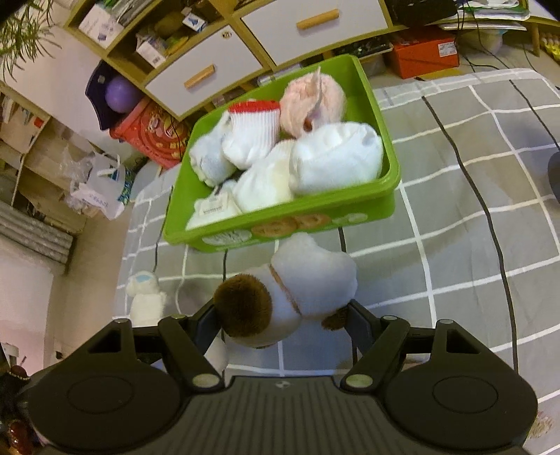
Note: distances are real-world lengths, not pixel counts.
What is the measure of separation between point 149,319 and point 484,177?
32.2 centimetres

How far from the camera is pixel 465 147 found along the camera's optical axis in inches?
8.06

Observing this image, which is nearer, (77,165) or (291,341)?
(291,341)

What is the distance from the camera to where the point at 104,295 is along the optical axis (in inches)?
45.31

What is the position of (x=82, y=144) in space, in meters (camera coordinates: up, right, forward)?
(0.600, -1.208, 1.158)

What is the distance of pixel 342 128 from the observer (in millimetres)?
176

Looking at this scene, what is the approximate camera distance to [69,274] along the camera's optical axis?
5.208ft

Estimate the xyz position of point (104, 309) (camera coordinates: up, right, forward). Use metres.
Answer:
(-0.351, -0.937, 1.115)

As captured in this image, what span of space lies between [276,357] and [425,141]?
26.7 cm

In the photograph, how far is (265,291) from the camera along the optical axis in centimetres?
11.8

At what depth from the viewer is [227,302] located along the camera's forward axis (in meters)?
0.122

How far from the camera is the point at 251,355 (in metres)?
0.241

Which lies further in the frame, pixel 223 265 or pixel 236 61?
pixel 236 61

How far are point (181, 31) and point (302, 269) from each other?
91.0cm

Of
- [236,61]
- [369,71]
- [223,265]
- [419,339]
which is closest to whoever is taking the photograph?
[419,339]

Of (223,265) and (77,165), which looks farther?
(77,165)

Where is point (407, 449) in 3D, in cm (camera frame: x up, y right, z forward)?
(-3.8, 2.3, 3.3)

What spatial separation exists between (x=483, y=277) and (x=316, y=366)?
6.40 inches

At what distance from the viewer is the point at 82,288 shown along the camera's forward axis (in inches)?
53.53

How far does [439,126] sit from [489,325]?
209mm

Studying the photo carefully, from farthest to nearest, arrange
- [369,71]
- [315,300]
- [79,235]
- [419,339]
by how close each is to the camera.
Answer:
1. [79,235]
2. [369,71]
3. [315,300]
4. [419,339]

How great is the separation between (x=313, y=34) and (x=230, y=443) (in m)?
0.812

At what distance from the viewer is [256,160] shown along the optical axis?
281mm
